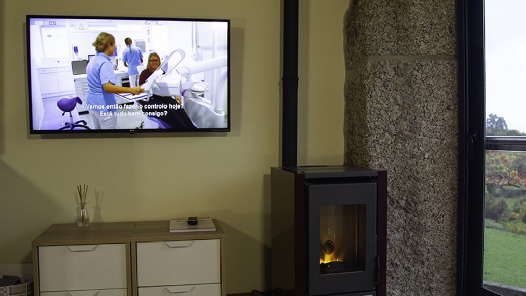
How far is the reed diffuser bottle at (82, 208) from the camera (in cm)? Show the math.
Endpoints: (83, 184), (83, 226)
Real size ~ 23.4 cm
Size in the image = 226 - 184 = 42 px
Focal length ~ 480 px
Depth = focal length * real size / size in the image = 480 * 23.4 / 42 = 267.4 cm
